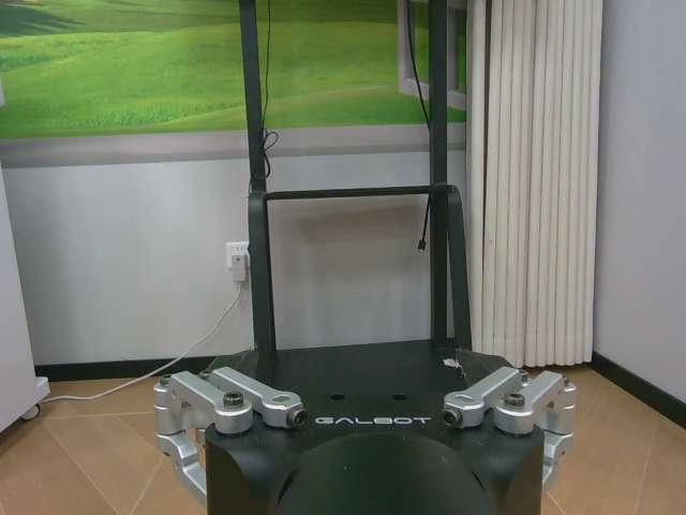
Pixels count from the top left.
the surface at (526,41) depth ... 1.14 metres
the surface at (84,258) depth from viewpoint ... 1.31 metres
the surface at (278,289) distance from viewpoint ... 1.35 metres
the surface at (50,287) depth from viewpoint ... 1.31 metres
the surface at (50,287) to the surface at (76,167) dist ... 0.39 metres
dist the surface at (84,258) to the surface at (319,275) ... 0.74 metres
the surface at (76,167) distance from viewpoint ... 1.26 metres
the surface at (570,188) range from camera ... 1.20 metres
